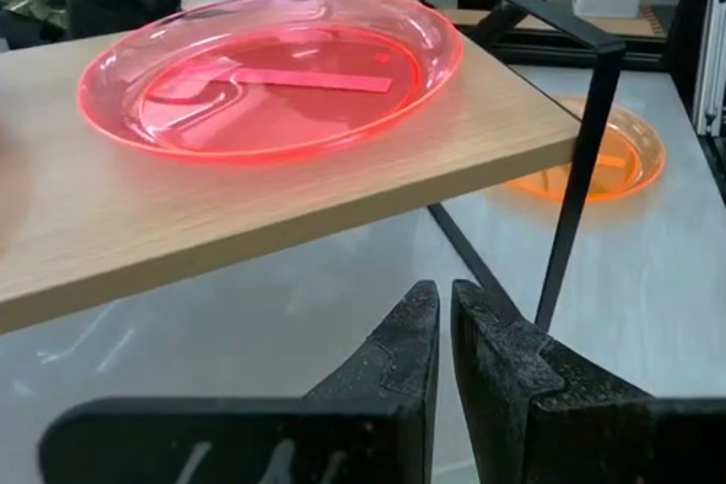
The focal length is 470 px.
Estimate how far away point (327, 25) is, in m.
0.244
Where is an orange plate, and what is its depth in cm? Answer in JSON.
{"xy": [629, 162], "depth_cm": 39.3}
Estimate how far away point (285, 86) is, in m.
0.207
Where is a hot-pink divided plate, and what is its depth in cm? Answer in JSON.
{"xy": [264, 77], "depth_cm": 21.2}
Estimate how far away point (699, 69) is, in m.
0.465
